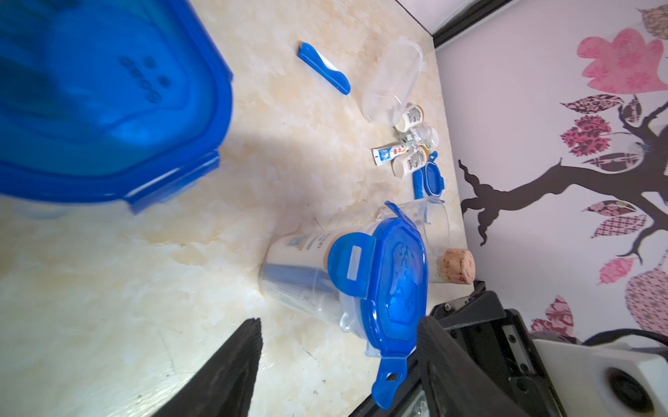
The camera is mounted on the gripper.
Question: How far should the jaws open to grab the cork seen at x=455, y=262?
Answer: 5.4 cm.

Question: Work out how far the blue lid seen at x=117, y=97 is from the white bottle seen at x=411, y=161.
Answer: 44.0 cm.

